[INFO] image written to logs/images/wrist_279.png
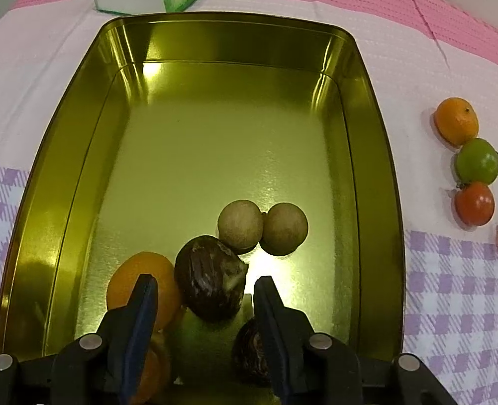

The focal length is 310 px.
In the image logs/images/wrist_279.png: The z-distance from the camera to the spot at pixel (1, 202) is 16.4cm.
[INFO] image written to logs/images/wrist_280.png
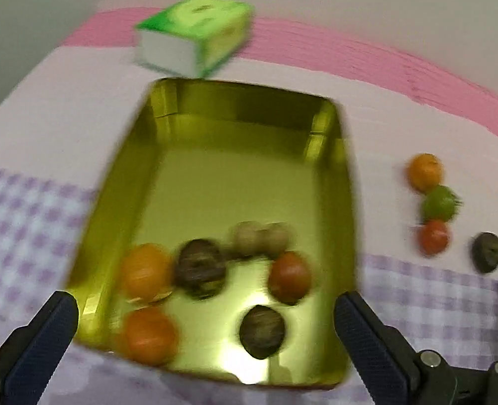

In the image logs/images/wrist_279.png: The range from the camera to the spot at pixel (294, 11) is 26.9cm.
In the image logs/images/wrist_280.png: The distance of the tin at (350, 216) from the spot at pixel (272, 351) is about 10.7cm.
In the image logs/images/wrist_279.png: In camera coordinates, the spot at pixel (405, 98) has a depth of 23.0cm.
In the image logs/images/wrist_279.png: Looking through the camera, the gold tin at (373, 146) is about 16.2cm away.
